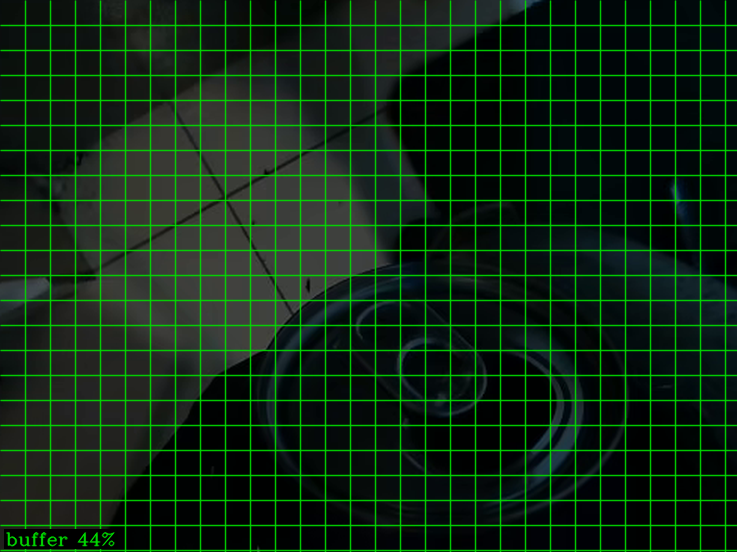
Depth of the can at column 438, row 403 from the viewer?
2.9 inches
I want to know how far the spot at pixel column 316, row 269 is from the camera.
22.1 inches
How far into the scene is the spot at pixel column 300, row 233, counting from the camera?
21.9 inches
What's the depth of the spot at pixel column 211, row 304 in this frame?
22.4 inches
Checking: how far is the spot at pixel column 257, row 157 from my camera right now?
21.6 inches
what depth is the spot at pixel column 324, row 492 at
2.7 inches
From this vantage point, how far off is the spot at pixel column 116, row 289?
22.5 inches
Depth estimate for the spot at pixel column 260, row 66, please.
21.1 inches
